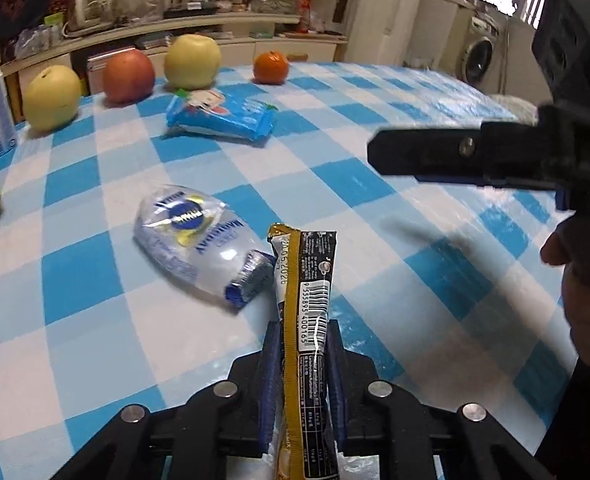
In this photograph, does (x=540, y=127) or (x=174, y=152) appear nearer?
(x=540, y=127)

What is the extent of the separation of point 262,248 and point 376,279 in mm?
74

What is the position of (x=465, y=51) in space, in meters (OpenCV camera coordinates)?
(1.282, -1.457, 1.759)

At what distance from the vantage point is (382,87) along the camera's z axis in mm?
482

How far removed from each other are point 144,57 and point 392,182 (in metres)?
0.334

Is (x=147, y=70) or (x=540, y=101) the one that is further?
(x=540, y=101)

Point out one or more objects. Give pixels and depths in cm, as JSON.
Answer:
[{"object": "slim brown-and-gold sachet", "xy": [306, 327], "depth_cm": 11.1}, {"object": "blue-checked tabletop", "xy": [57, 277], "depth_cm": 14.9}]

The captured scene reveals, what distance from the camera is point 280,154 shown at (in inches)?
10.53

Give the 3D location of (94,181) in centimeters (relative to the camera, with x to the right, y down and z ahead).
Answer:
(-16.7, -5.0, 21.4)

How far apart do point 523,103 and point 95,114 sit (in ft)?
5.534

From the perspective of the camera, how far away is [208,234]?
16.3cm

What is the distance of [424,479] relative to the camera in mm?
44

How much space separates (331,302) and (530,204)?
314 millimetres

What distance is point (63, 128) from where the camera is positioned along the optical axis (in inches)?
10.84

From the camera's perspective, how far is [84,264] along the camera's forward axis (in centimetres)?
15.9

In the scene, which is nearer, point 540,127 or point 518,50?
point 540,127

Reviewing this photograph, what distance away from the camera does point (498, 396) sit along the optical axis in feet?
0.441

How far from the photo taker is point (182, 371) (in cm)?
12.9
